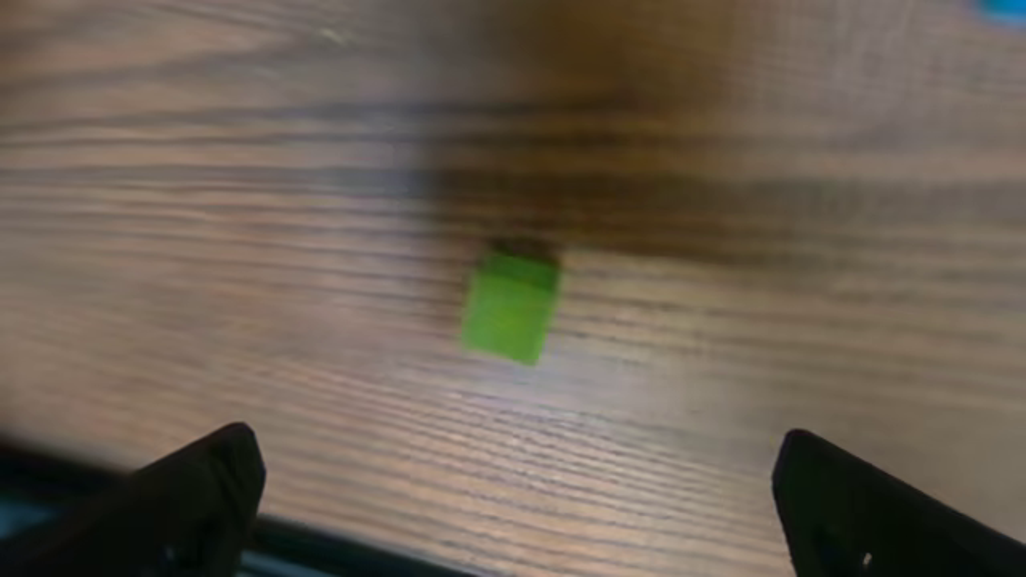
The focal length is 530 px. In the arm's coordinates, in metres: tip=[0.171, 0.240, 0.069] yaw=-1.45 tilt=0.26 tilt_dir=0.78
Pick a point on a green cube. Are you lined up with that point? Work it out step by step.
Green cube: at (510, 306)
Going straight down, the gripper lands at: (548, 336)
Error right in the picture ≈ -0.012 m
Error up in the picture ≈ 0.009 m
Picture right, in the arm's axes = (cos(yaw), sin(yaw)) = (cos(-1.45), sin(-1.45)) = (0.121, -0.993)
Picture up, in the arm's axes = (-sin(yaw), cos(yaw)) = (0.993, 0.121)
Move = error right × picture right + error up × picture up = -0.012 × (0.121, -0.993) + 0.009 × (0.993, 0.121) = (0.007, 0.013) m
New position = tip + move = (0.171, 0.240) + (0.007, 0.013) = (0.178, 0.253) m
Length of the move = √(0.007² + 0.013²) = 0.015 m
Lined up (within 0.02 m)? 0.015 < 0.02, so yes
